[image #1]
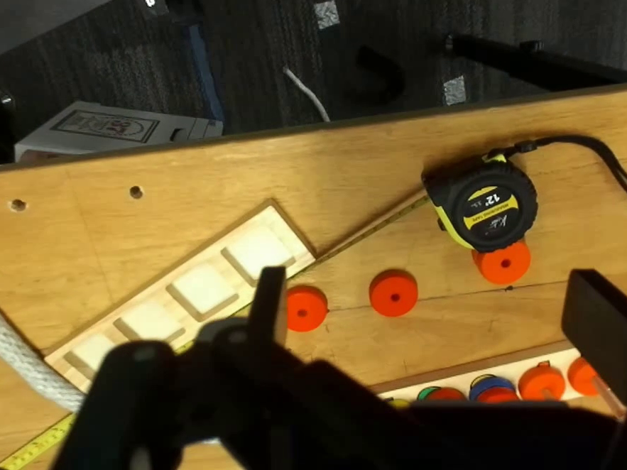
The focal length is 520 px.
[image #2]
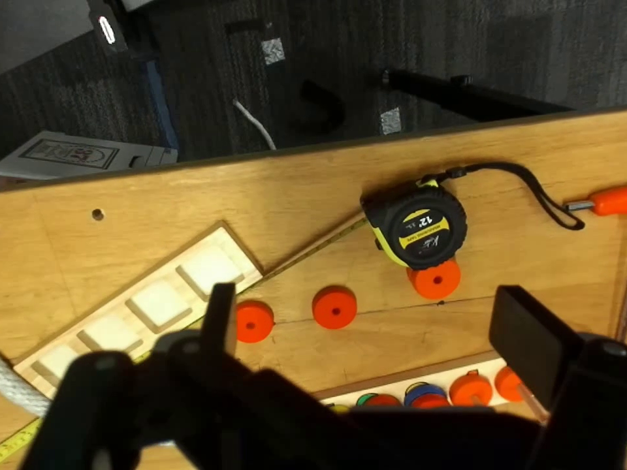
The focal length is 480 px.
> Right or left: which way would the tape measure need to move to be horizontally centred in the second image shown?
left
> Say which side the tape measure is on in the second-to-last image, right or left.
right
